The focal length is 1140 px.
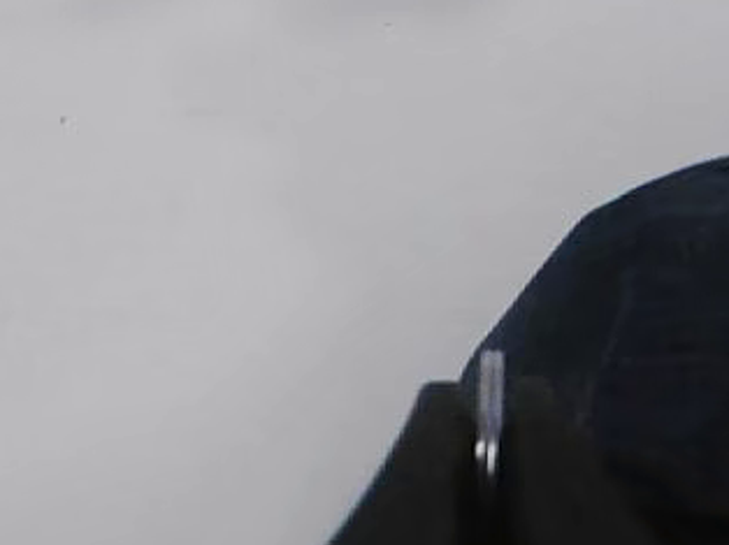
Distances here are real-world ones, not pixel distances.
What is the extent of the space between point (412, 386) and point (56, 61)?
0.559 feet

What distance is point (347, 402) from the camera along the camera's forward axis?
0.352 meters

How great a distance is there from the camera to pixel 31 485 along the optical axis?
0.331 meters

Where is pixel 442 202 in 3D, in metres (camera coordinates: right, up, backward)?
(0.027, 0.024, -0.394)

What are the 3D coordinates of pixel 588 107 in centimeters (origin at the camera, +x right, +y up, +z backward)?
(8.5, 6.3, -42.6)

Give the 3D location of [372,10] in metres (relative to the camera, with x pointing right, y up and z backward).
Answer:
(0.003, 0.102, -0.439)

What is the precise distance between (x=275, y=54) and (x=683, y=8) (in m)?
0.172

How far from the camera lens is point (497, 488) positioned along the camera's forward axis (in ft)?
0.356

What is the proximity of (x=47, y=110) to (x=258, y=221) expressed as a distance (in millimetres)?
82

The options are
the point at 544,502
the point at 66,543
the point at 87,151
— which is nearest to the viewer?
the point at 544,502

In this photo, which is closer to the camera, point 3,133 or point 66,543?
point 66,543

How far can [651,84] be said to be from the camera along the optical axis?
0.436 meters

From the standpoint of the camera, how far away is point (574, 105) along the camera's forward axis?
42.6cm

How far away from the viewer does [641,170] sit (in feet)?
1.353

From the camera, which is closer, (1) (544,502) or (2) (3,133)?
(1) (544,502)

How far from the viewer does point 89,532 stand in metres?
0.326

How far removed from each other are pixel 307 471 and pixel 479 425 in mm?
238

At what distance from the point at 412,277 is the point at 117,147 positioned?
0.108m

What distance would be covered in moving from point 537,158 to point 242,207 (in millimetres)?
108

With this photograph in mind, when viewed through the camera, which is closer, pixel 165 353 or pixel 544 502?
pixel 544 502

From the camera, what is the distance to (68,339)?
1.164 feet

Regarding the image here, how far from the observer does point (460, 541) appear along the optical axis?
9.2 centimetres

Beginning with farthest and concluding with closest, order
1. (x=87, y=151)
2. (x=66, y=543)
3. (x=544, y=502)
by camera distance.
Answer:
(x=87, y=151) > (x=66, y=543) > (x=544, y=502)
